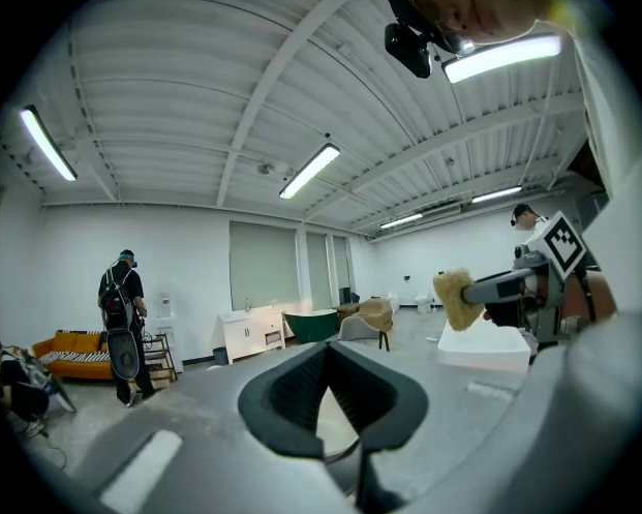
What's the depth to the spot at pixel (270, 161)?
1.58 m.

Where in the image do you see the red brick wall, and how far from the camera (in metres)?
No red brick wall visible.

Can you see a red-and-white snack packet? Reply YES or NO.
NO.

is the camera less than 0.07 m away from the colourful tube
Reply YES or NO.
Colourful tube not visible.

At which pixel can you see a scrubber, and how far away, in metres?
(456, 298), 0.18 m

